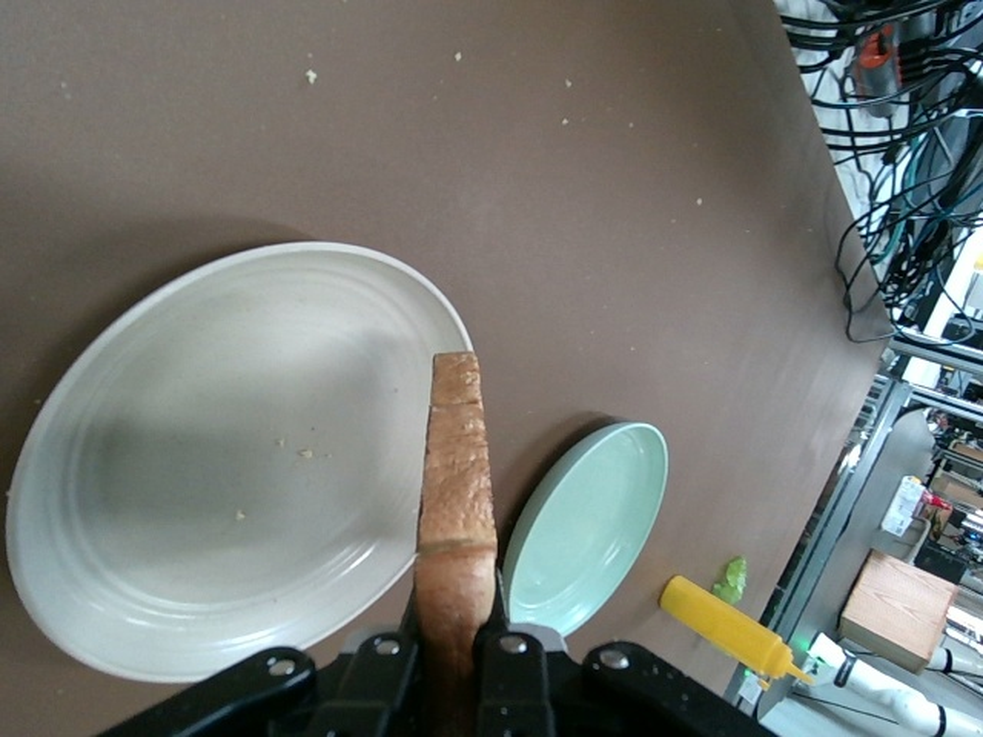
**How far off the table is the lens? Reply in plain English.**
The camera is at 0.227 meters.

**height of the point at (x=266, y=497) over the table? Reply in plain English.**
It's 0.017 meters up.

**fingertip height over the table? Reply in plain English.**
The drop is 0.139 meters.

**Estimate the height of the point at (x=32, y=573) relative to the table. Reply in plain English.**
It's 0.021 meters up.

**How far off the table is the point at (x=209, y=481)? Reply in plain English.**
Its height is 0.015 meters.

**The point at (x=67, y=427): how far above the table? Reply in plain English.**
Its height is 0.018 meters.

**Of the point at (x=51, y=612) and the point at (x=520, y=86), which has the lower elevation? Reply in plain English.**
The point at (x=520, y=86) is lower.

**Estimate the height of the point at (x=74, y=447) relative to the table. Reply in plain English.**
Its height is 0.017 meters.

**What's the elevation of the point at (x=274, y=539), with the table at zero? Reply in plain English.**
It's 0.018 meters up.

